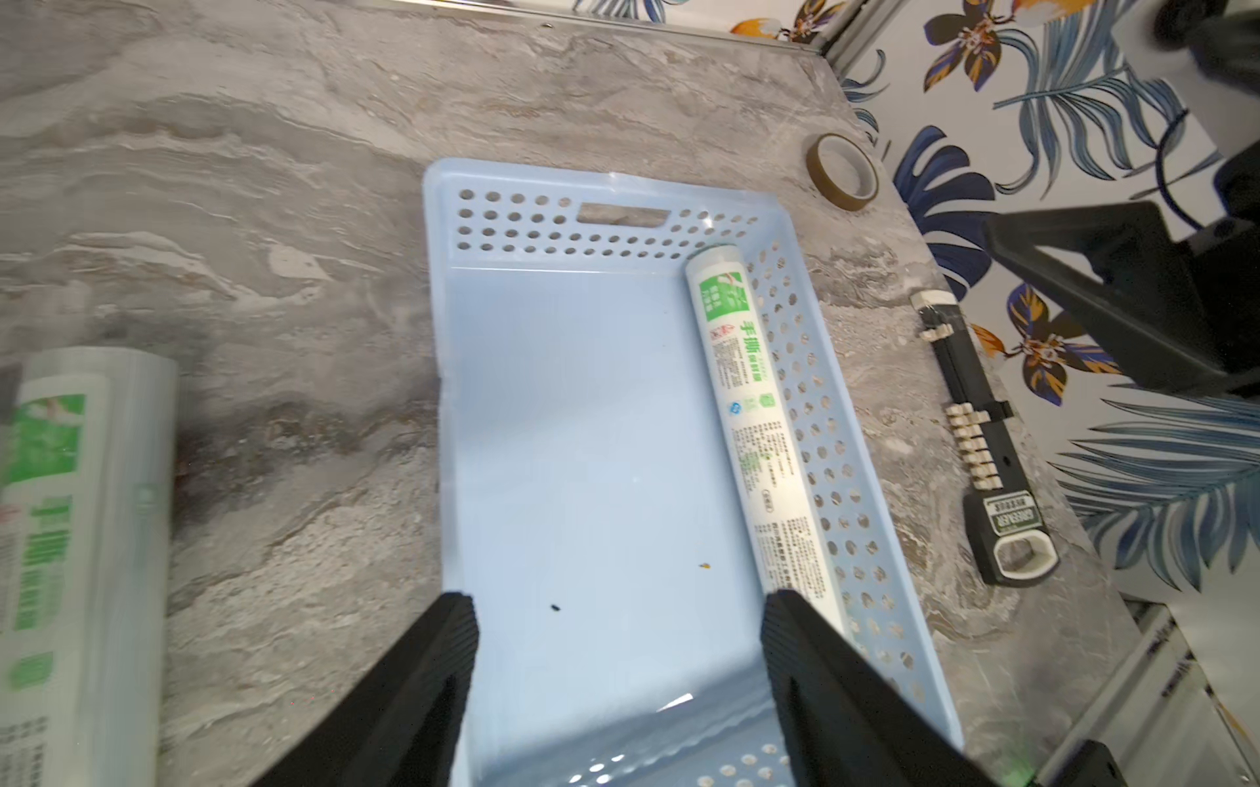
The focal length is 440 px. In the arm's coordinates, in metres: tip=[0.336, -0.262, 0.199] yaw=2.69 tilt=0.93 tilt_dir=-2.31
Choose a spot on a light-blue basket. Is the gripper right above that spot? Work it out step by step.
Light-blue basket: pixel (597, 553)
Spot straight below the gripper: (508, 595)
Error right in the image ≈ 0.053 m
Error up in the image ≈ 0.023 m
Image right, in the arm's axes = (cos(yaw), sin(yaw)) = (cos(2.69), sin(2.69)) = (-0.900, 0.436)
Image up, in the arm's axes = (-sin(yaw), cos(yaw)) = (-0.436, -0.900)
Move = error right × image right + error up × image up = 0.053 × (-0.900, 0.436) + 0.023 × (-0.436, -0.900) = (-0.058, 0.002) m
Target = tip + move = (0.336, -0.262) + (-0.058, 0.002) = (0.278, -0.260) m
Distance to move = √((-0.058)² + 0.002²) = 0.058 m
Lined up (within 0.02 m)? 0.058 ≥ 0.02, so no
